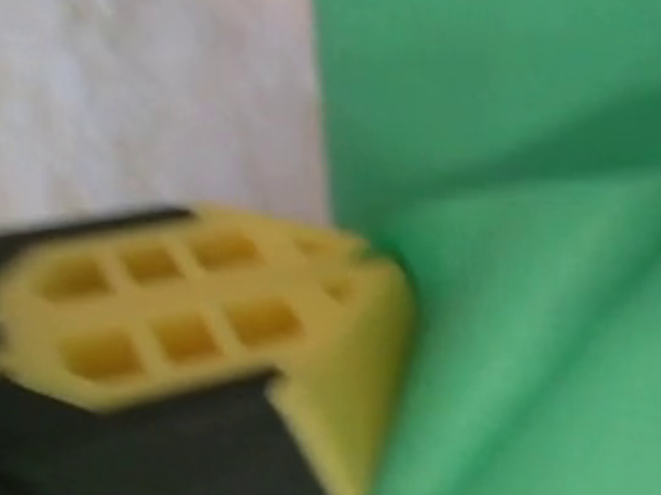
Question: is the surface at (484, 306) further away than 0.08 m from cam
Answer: yes

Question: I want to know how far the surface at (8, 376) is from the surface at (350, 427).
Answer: Around 0.047 m.

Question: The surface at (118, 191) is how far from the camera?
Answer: Depth: 0.255 m.

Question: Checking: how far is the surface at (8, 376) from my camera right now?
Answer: The surface at (8, 376) sits about 0.137 m away.

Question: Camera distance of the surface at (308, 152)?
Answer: 0.188 m.

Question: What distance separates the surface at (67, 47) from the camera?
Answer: About 0.267 m.

